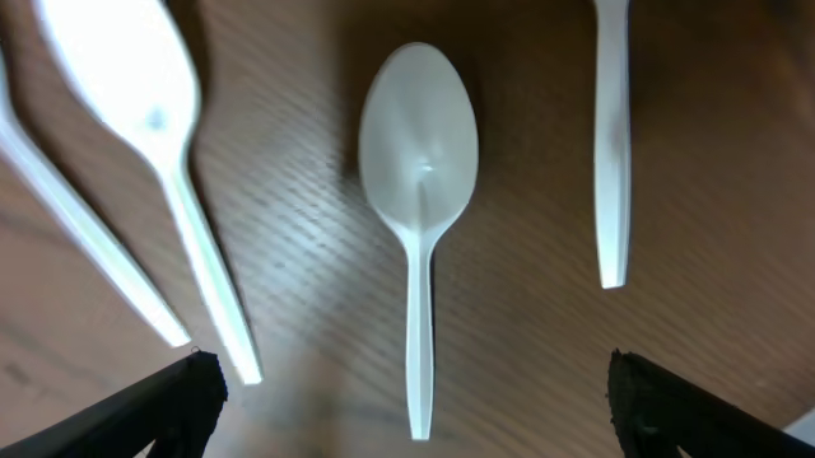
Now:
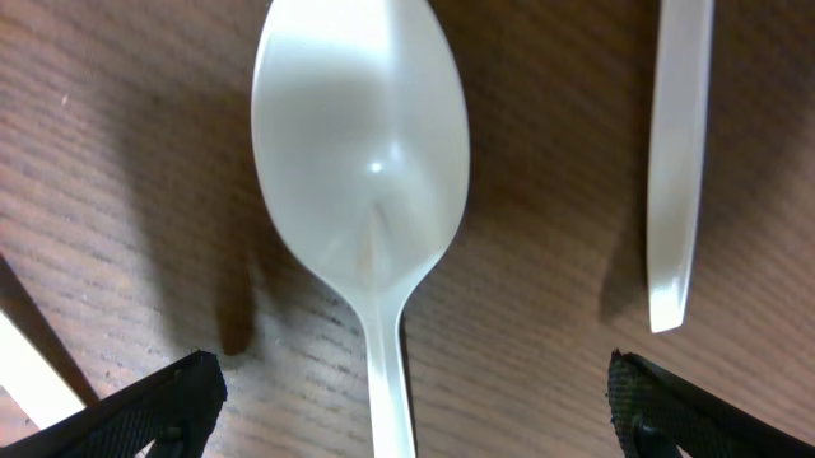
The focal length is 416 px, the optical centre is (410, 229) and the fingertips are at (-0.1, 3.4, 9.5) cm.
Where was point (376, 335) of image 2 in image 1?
[415, 270]
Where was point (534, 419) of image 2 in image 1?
[516, 344]
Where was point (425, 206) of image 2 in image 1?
[450, 186]
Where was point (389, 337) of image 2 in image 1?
[423, 273]
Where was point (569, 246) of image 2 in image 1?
[543, 221]
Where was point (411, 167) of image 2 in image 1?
[444, 162]
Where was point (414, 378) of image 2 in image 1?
[437, 304]
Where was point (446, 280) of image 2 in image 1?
[460, 235]
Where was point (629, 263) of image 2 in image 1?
[583, 237]
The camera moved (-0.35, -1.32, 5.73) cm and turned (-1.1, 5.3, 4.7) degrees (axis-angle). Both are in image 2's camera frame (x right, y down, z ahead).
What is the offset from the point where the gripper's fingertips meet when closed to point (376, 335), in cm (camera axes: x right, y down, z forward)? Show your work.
In image 1: (415, 270)
Lens distortion: small
Without the rotation = (415, 270) rotated by (1.1, -5.3, -4.7) degrees = (380, 263)
Parallax in y = 263 - 335 = -72 px
Pixels from centre = 263 - 229 = 34 px
Depth = (focal length · move down - pixels from centre · move ahead) / parallax = (416 · (-1.32) - 34 · 5.73) / (-72) = (-549.12 - 194.82) / (-72) = -743.94 / (-72) = 10.3 cm
Right of the camera = (x - centre x) · depth / focal length = (376 - 410) · 10.3 / 416 = -0.8 cm
Down from the camera = (y - centre y) · depth / focal length = (335 - 229) · 10.3 / 416 = 2.6 cm
From the fingertips = (right, down, depth) - fingertips = (-0.8, 2.6, 10.3) - (-0.1, 3.4, 9.5) = (-0.7, -0.8, 0.8) cm
Between the fingers? maybe
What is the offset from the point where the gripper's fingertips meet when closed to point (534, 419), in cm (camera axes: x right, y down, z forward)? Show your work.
In image 1: (516, 344)
Lens distortion: small
Without the rotation = (516, 344) rotated by (1.1, -5.3, -4.7) degrees = (484, 326)
Parallax in y = 326 - 419 = -93 px
Pixels from centre = 326 - 229 = 97 px
Depth = (focal length · move down - pixels from centre · move ahead) / parallax = (416 · (-1.32) - 97 · 5.73) / (-93) = (-549.12 - 555.81) / (-93) = -1104.93 / (-93) = 11.9 cm
Right of the camera = (x - centre x) · depth / focal length = (534 - 410) · 11.9 / 416 = 3.5 cm
Down from the camera = (y - centre y) · depth / focal length = (419 - 229) · 11.9 / 416 = 5.4 cm
From the fingertips = (right, down, depth) - fingertips = (3.5, 5.4, 11.9) - (-0.1, 3.4, 9.5) = (3.6, 2.0, 2.4) cm
Between the fingers? no
